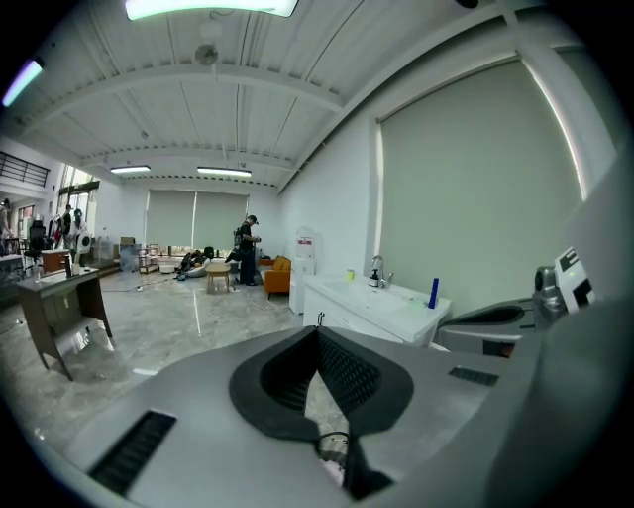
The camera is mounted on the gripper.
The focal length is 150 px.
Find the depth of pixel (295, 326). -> about 183.7 centimeters
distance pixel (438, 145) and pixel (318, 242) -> about 185.7 centimeters
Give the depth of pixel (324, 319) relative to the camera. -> about 104.3 centimeters
